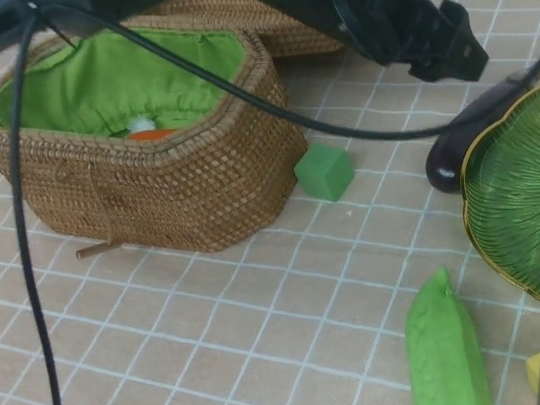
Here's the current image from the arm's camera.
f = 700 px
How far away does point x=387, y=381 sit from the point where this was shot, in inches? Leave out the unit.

19.0

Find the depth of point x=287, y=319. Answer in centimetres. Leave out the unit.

55.1

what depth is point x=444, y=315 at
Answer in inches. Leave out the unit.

17.8

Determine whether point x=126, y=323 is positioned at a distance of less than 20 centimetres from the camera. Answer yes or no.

No.

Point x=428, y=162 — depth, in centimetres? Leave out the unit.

56.7

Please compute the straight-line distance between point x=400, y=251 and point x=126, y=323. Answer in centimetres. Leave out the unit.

24.0

